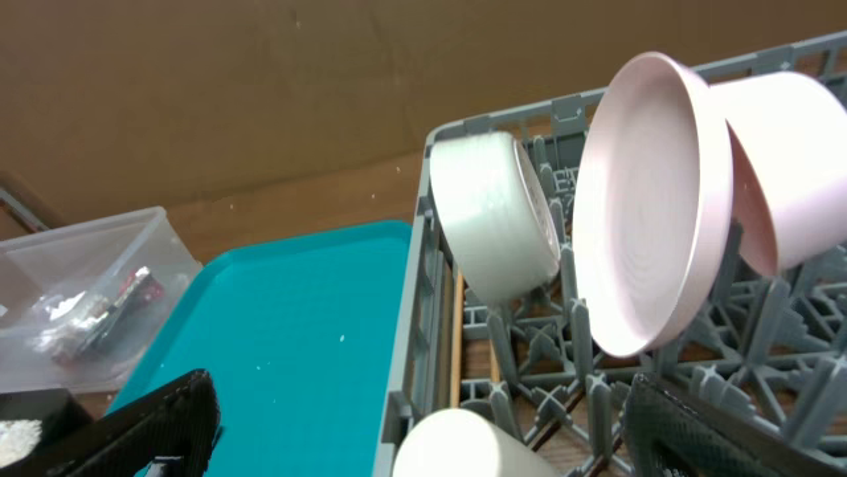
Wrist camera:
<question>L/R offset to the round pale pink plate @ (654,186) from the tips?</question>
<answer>Right 15.0 cm</answer>
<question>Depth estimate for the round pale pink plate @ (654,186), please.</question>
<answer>Approximately 27.5 cm</answer>
